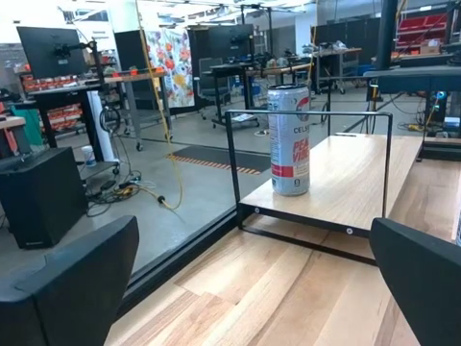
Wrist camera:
Looking down the gripper's axis, the fingertips are behind the white can at pixel (287, 96) by 13 in.
The left/right displacement of the white can at pixel (287, 96) relative to the tool tip is 3 in to the right.
To aim directly at the white can at pixel (287, 96), the end effector must shift, in its own camera frame, up.
